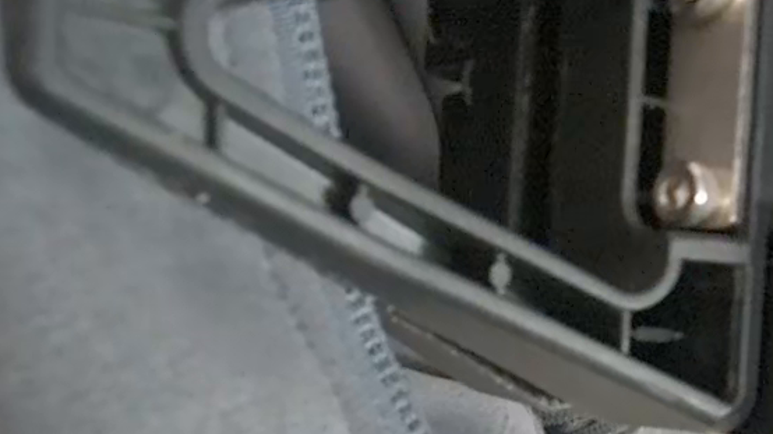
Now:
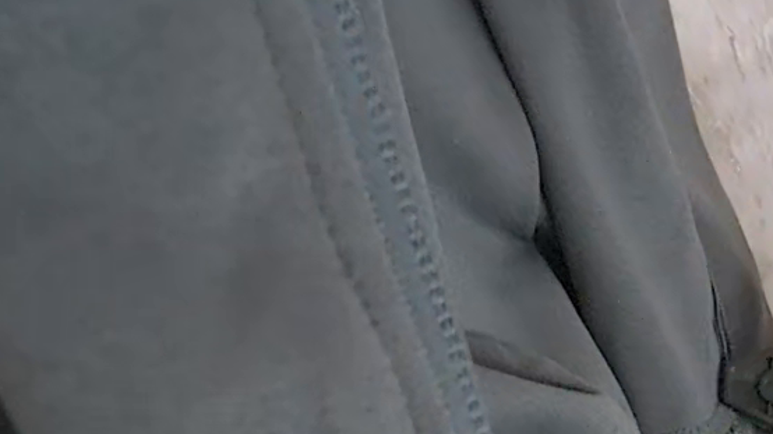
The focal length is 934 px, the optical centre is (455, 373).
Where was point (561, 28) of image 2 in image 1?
out of view
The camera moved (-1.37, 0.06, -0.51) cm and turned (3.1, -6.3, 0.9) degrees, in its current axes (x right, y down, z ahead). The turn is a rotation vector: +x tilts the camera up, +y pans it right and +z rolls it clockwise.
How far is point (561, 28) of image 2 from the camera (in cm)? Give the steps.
Match in image 1: out of view, so can't triangulate
Depth by eye ≈ 27.0 cm
